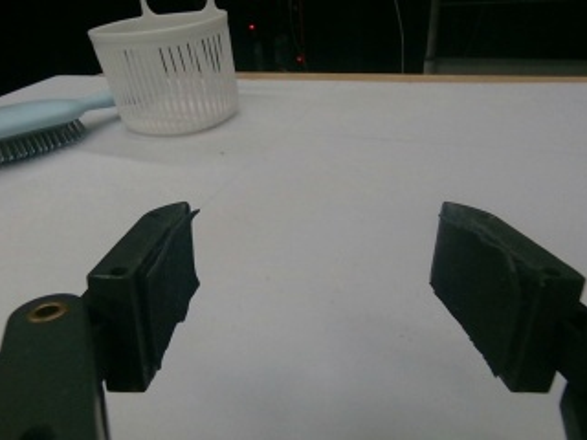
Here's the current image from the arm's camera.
Of the brush at pixel (22, 125) and the spot at (52, 94), which lies nearer to the camera? -> brush at pixel (22, 125)
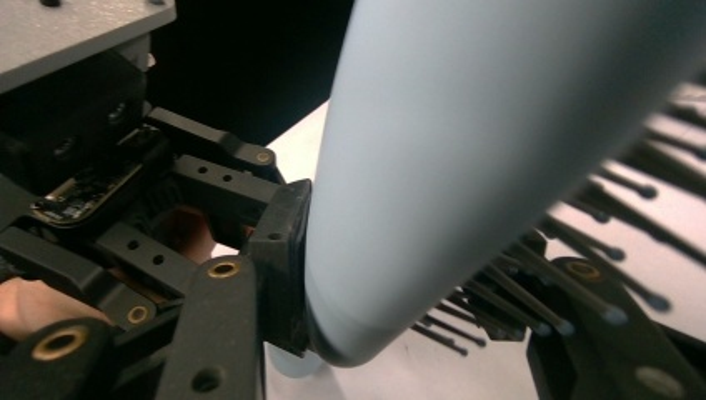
Of the spot at (696, 274) and the bristles at pixel (533, 309), which lies nearer to the camera? -> bristles at pixel (533, 309)
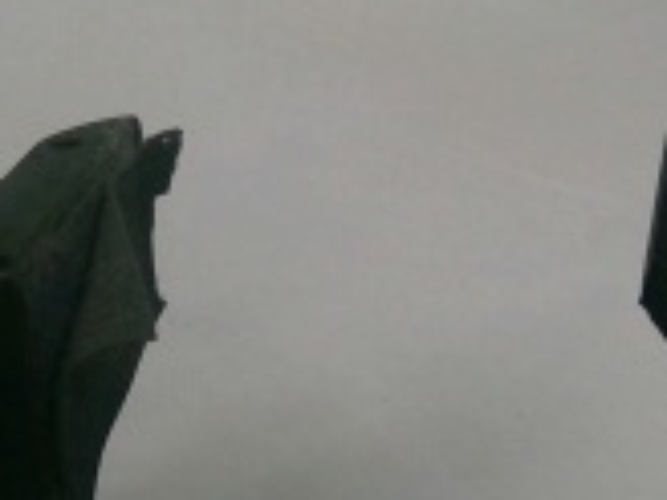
Of the spot at (315, 58) and the spot at (477, 416), which lies nearer to the camera? -> spot at (477, 416)
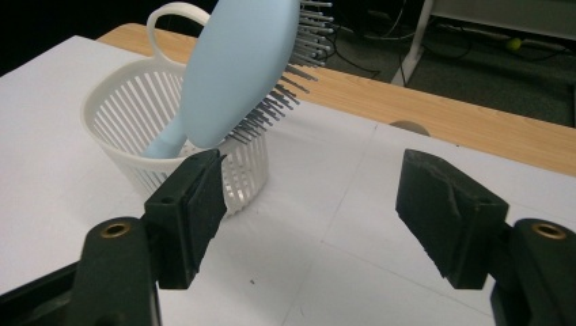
Of the brush at pixel (238, 69) and the basket at pixel (124, 114), which lies nearer to the camera? -> brush
